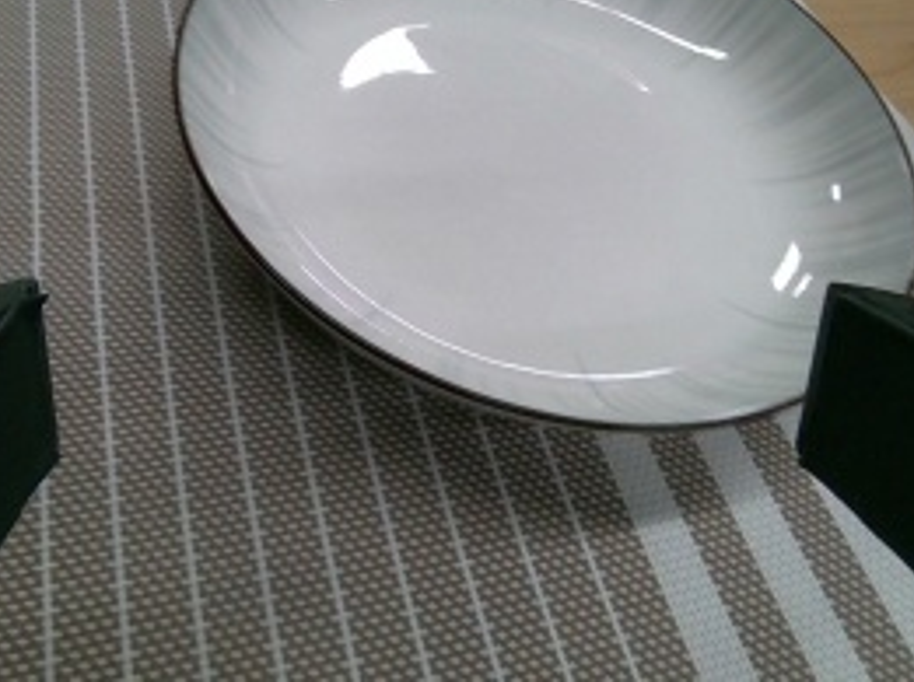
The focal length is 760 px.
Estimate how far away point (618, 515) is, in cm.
15.6
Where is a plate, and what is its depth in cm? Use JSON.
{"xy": [551, 159], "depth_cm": 21.3}
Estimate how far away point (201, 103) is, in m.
0.172
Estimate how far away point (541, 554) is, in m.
0.150
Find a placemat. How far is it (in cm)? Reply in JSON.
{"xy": [292, 522], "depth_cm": 14.7}
